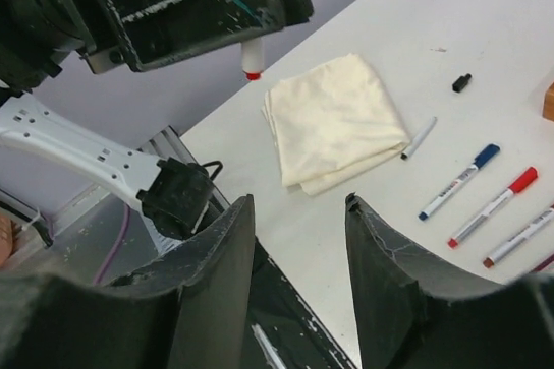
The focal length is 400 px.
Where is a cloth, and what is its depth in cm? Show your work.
Location: (332, 118)
Endpoints: (277, 148), (388, 95)
Apparent size = sqrt((388 - 277)^2 + (148 - 95)^2) = 123 px
Actual size: about 19.2 cm
Distance = focal length * actual size / apparent size = 400 * 19.2 / 123 = 62.4 cm
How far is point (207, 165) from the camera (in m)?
0.681
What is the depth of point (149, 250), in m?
0.619
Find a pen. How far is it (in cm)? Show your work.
Location: (491, 149)
Endpoints: (421, 220), (496, 145)
Apparent size = sqrt((496 - 421)^2 + (220 - 145)^2) = 106 px
Actual size: about 14.0 cm
Distance = focal length * actual size / apparent size = 400 * 14.0 / 106 = 52.8 cm
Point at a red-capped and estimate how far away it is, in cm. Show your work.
Location: (530, 175)
Endpoints: (512, 191), (536, 170)
Apparent size = sqrt((536 - 512)^2 + (191 - 170)^2) = 32 px
Actual size: about 3.9 cm
Distance = focal length * actual size / apparent size = 400 * 3.9 / 32 = 48.8 cm
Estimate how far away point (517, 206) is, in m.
0.460
